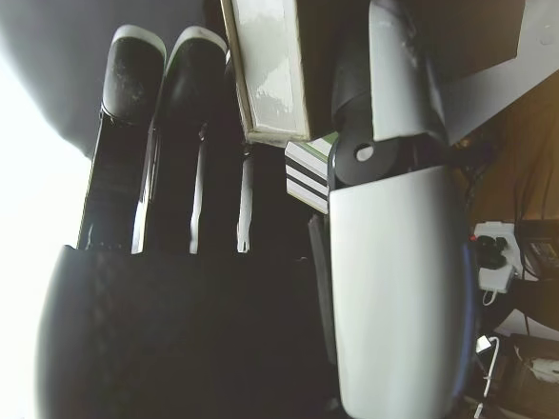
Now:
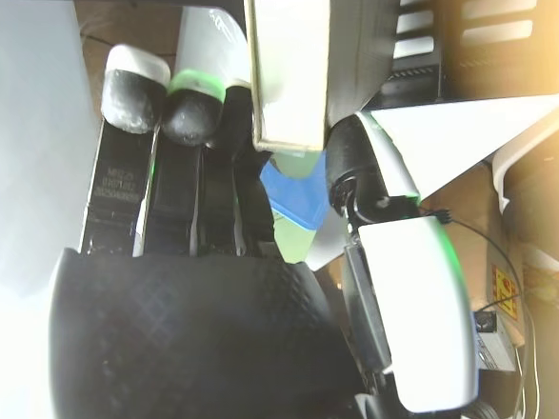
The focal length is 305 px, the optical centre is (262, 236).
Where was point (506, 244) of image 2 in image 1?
out of view
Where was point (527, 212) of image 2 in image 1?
out of view
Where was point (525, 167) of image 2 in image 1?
out of view
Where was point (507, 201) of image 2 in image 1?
out of view
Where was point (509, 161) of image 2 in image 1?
out of view
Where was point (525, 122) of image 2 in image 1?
out of view
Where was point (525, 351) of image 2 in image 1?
out of view
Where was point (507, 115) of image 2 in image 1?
out of view
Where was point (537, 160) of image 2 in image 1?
out of view
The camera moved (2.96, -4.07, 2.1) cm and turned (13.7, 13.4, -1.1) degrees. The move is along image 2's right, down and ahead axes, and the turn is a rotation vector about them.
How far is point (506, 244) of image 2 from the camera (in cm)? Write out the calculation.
In image 1: out of view, so can't triangulate
Depth ≈ 68.8 cm
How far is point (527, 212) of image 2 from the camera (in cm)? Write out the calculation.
In image 1: out of view, so can't triangulate
Depth ≈ 66.4 cm
